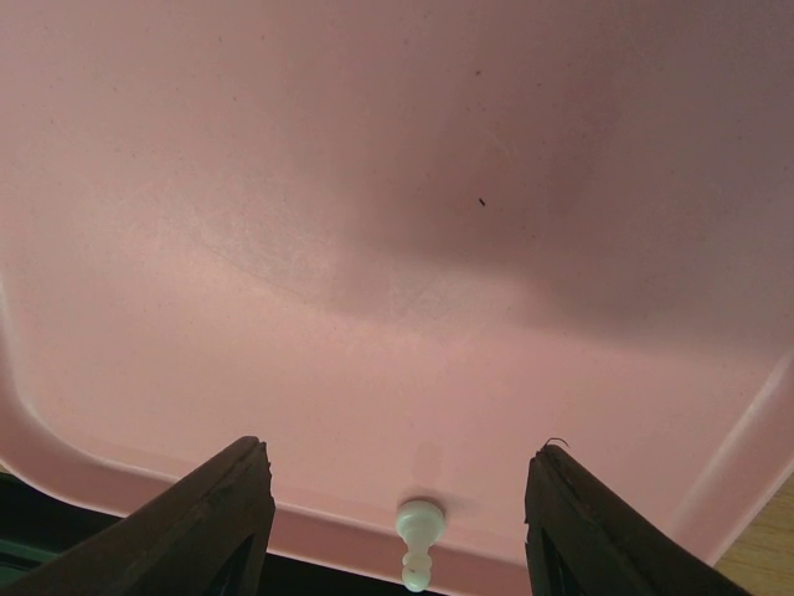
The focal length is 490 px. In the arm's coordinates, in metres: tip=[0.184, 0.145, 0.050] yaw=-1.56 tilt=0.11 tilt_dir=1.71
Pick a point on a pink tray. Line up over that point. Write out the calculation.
Pink tray: at (406, 242)
Where the gripper would land: (419, 361)
Error right in the picture ≈ -0.004 m
Error up in the picture ≈ 0.033 m
Picture right, in the arm's axes = (cos(yaw), sin(yaw)) = (cos(-1.56), sin(-1.56)) = (0.011, -1.000)
Picture up, in the arm's axes = (-sin(yaw), cos(yaw)) = (1.000, 0.011)
Move = error right · picture right + error up · picture up = -0.004 · (0.011, -1.000) + 0.033 · (1.000, 0.011) = (0.033, 0.004) m
New position = tip + move = (0.184, 0.145) + (0.033, 0.004) = (0.217, 0.149) m
Length of the move = √(0.033² + 0.004²) = 0.033 m
Lined up already (within 0.02 m)? 0.033 ≥ 0.02, so no
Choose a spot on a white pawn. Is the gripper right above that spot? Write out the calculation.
White pawn: at (419, 520)
Where the gripper would land: (419, 361)
Error right in the picture ≈ 0.001 m
Error up in the picture ≈ -0.056 m
Picture right, in the arm's axes = (cos(yaw), sin(yaw)) = (cos(-1.56), sin(-1.56)) = (0.011, -1.000)
Picture up, in the arm's axes = (-sin(yaw), cos(yaw)) = (1.000, 0.011)
Move = error right · picture right + error up · picture up = 0.001 · (0.011, -1.000) + (-0.056) · (1.000, 0.011) = (-0.056, -0.002) m
New position = tip + move = (0.184, 0.145) + (-0.056, -0.002) = (0.128, 0.143) m
Length of the move = √((-0.056)² + (-0.002)²) = 0.056 m
Lined up (within 0.02 m)? 0.056 ≥ 0.02, so no
